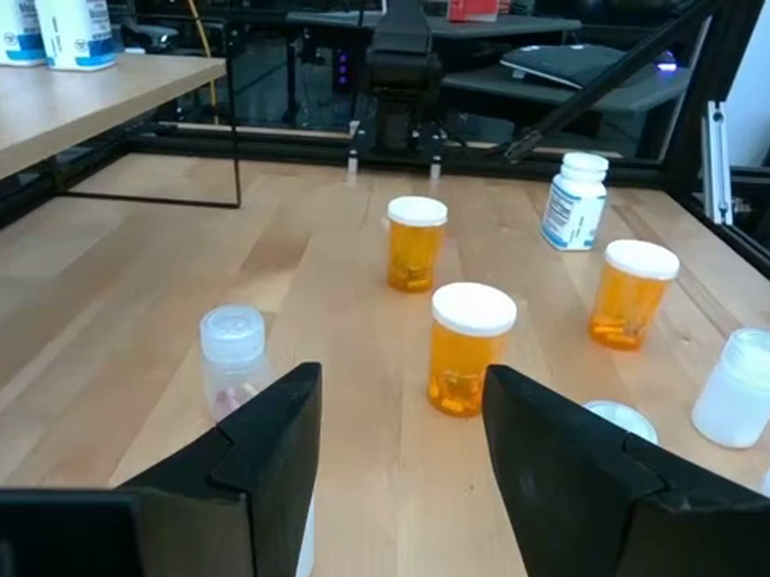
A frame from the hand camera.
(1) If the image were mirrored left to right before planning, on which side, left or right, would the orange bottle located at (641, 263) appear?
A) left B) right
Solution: A)
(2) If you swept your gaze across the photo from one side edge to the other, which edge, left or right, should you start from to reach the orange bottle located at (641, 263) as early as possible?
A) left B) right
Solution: B)
